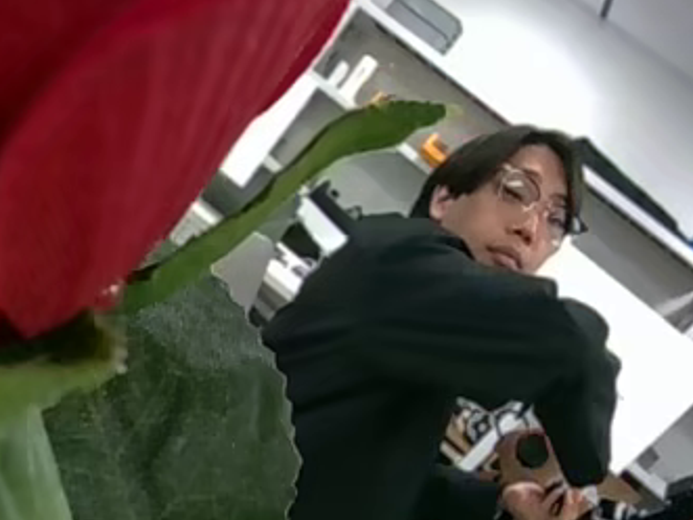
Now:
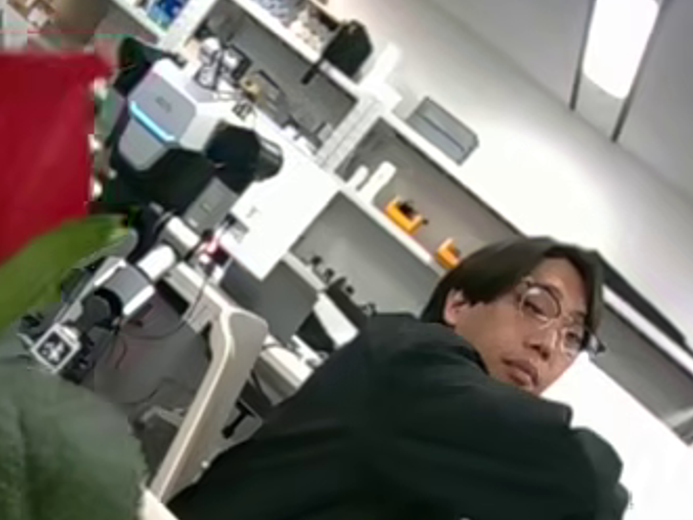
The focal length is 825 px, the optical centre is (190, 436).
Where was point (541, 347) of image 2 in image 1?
[523, 231]
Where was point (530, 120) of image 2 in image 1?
[515, 1]
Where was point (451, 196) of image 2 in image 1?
[434, 87]
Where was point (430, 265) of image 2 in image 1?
[416, 163]
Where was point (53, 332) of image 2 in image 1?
hidden
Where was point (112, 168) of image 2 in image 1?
hidden
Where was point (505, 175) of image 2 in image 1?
[491, 62]
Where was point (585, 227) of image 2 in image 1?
[574, 113]
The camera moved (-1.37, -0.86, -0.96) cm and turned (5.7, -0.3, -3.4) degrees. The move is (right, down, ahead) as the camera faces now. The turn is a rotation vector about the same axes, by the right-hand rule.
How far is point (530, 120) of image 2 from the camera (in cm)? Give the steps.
Match in image 1: (515, 1)
Lens distortion: small
Without the rotation = (515, 1) rotated by (-5.7, 0.3, 3.4) degrees = (527, 119)
Disparity in x = 527 - 530 = -3 px, too small to triangulate
Depth by eye ≈ 499.9 cm
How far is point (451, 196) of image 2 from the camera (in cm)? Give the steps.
Match in image 1: (434, 87)
Lens distortion: small
Without the rotation = (434, 87) rotated by (-5.7, 0.3, 3.4) degrees = (447, 194)
Disparity in x = 447 - 451 = -4 px, too small to triangulate
Depth by eye ≈ 506.9 cm
